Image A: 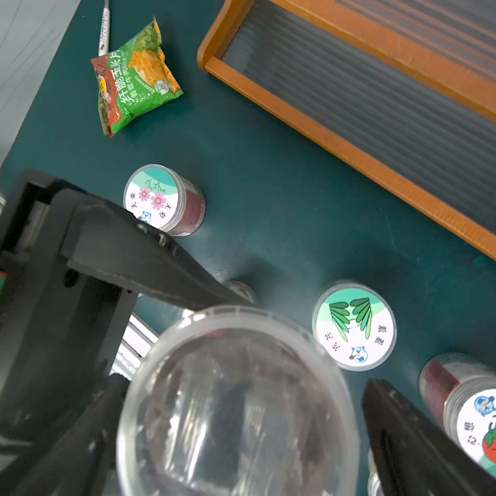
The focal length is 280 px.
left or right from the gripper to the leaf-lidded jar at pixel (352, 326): Right.
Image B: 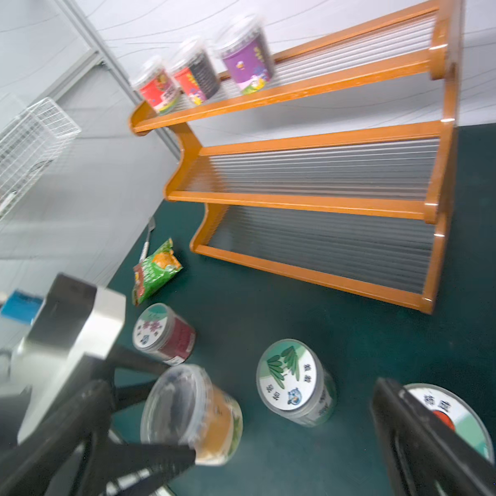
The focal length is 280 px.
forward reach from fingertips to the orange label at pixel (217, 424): 8 centimeters.
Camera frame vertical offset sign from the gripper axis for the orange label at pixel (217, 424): Down.
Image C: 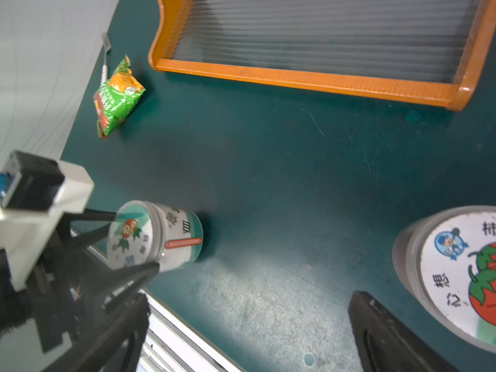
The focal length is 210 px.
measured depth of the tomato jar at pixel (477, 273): 14 centimeters.
